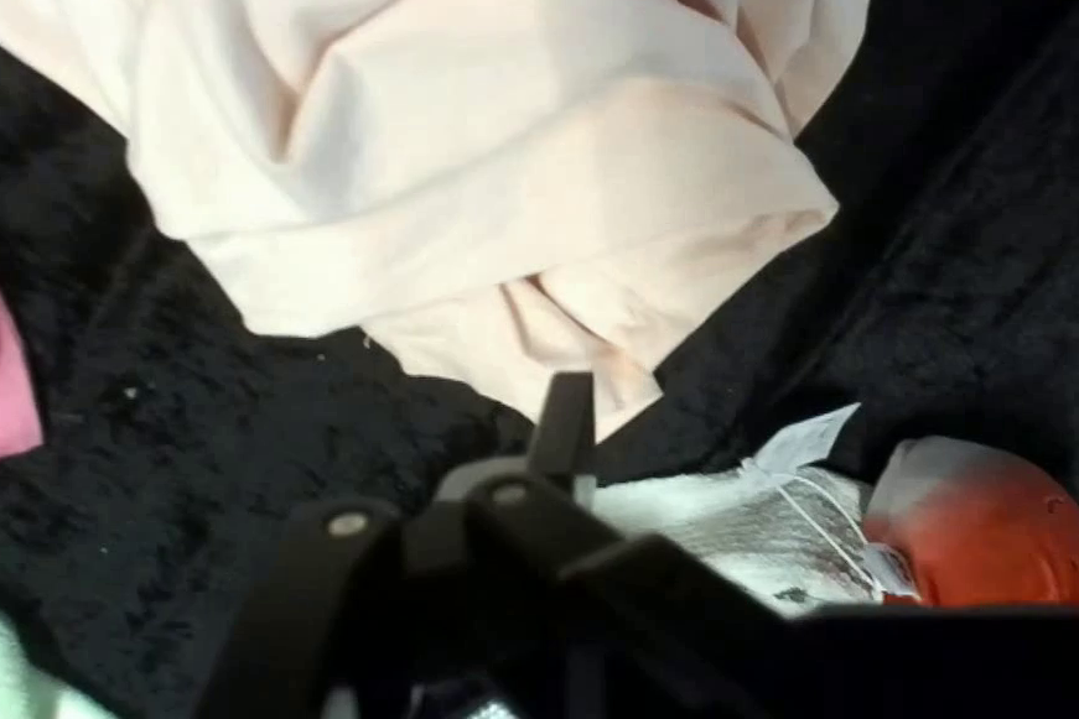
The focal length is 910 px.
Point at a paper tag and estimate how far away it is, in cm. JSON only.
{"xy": [799, 444], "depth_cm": 35.3}
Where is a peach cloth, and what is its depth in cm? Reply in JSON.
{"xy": [452, 48], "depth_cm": 23.9}
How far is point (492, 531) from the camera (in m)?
0.108
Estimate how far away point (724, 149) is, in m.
0.274
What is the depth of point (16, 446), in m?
0.357
